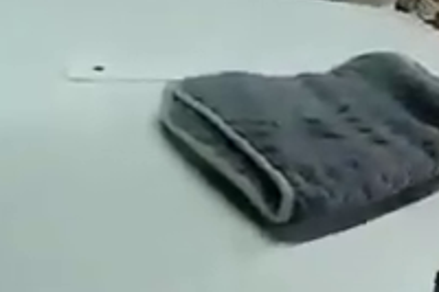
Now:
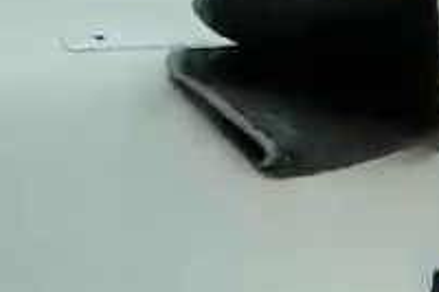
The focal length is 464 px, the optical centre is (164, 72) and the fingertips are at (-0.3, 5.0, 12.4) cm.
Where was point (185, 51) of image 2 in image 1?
[186, 87]
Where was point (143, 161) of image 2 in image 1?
[141, 192]
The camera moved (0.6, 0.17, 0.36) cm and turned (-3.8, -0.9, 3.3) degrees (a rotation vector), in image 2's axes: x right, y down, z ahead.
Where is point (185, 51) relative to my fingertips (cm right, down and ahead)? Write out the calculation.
Same point in image 1: (186, 87)
Lens distortion: small
Without the rotation = (186, 87) rotated by (3.8, 0.9, -3.3) degrees = (193, 55)
Parallax in x = 193 − 185 = 8 px, too small to triangulate
Depth ≈ 35.2 cm
Right of the camera = (x − centre x) × depth / focal length = (185 − 164) × 35.2 / 464 = 1.6 cm
Down from the camera = (y − centre y) × depth / focal length = (51 − 72) × 35.2 / 464 = -1.6 cm
From the fingertips = (right, down, depth) − fingertips = (1.6, -1.6, 35.2) − (-0.3, 5.0, 12.4) = (1.9, -6.6, 22.8) cm
Would the fingertips close on that exact spot? no
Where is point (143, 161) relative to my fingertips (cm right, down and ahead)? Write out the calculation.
Same point in image 1: (141, 192)
Lens distortion: small
Without the rotation = (141, 192) rotated by (3.8, 0.9, -3.3) degrees = (155, 161)
Parallax in x = 155 − 143 = 12 px
Pixels from centre = 155 − 164 = -9 px
Depth = (focal length × move right − pixels from centre × move ahead) / parallax = (464 × 0.6 − (-9) × 0.36) / 12 = (278.4 − (-3.24)) / 12 = 281.64 / 12 = 23.5 cm
Right of the camera = (x − centre x) × depth / focal length = (143 − 164) × 23.5 / 464 = -1.1 cm
Down from the camera = (y − centre y) × depth / focal length = (161 − 72) × 23.5 / 464 = 4.5 cm
From the fingertips = (right, down, depth) − fingertips = (-1.1, 4.5, 23.5) − (-0.3, 5.0, 12.4) = (-0.8, -0.5, 11.1) cm
Would the fingertips close on that exact spot? no
